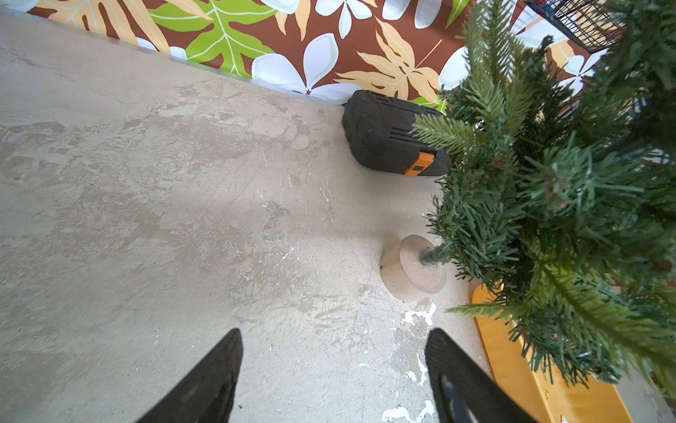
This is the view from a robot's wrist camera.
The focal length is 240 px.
The orange latch at pixel (420, 164) is located 40.6 centimetres from the end effector's fingertips.
